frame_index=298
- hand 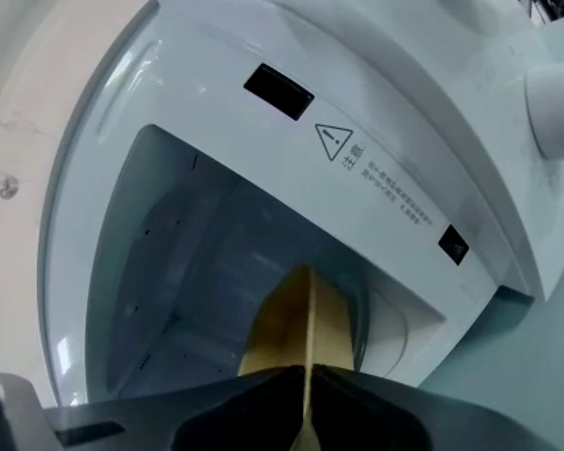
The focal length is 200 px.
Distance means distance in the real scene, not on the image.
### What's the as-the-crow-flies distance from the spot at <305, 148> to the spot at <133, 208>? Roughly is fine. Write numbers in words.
eighty millimetres

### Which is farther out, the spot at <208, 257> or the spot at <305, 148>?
the spot at <208, 257>

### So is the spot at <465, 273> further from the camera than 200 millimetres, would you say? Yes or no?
no

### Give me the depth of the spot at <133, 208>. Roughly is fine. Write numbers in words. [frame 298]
eighty-nine millimetres

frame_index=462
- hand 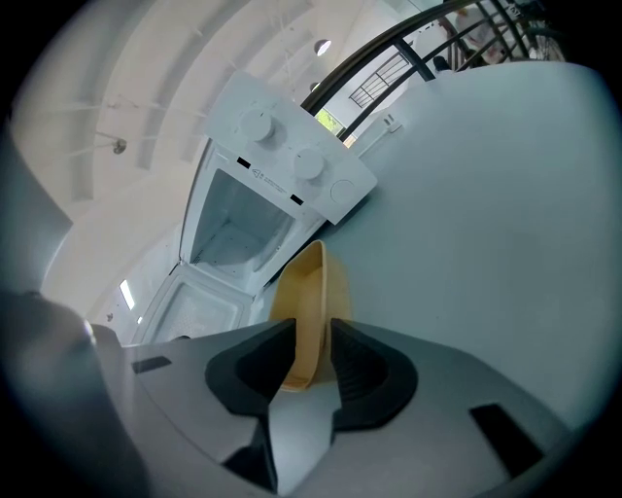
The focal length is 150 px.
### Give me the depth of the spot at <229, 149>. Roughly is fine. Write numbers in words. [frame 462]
one hundred fifty-seven millimetres

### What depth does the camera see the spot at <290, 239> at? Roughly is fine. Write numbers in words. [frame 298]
three hundred thirty-seven millimetres

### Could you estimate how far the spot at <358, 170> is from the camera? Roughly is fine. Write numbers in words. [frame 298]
seventy-five millimetres

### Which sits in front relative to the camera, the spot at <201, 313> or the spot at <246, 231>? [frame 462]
the spot at <201, 313>

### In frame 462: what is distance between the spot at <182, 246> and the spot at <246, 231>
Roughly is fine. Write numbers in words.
two hundred eighty-one millimetres

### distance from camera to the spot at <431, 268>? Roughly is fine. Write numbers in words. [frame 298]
eighty-three millimetres

